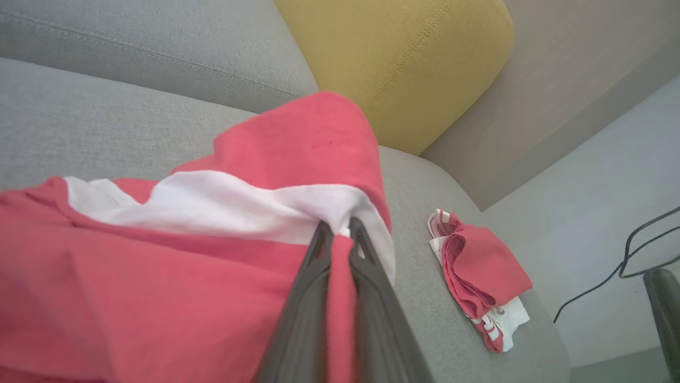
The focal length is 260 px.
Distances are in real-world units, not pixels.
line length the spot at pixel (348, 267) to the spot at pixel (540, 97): 716 millimeters
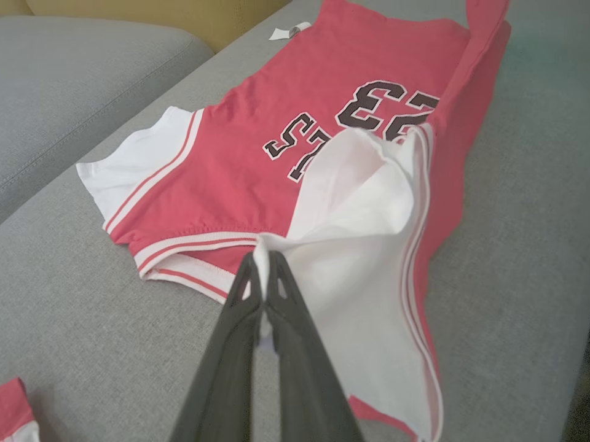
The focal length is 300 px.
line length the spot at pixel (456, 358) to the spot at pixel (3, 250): 393 millimeters
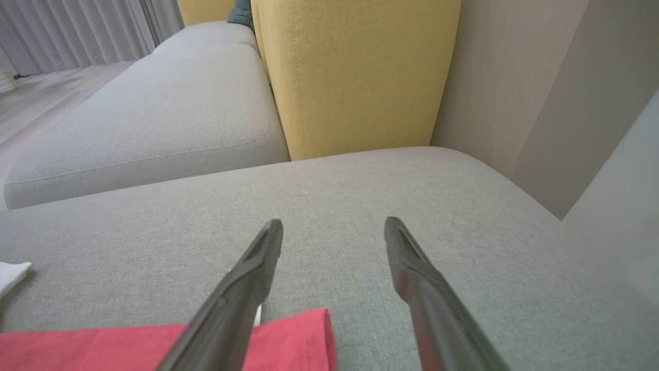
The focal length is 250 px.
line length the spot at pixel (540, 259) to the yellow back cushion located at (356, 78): 356 millimeters
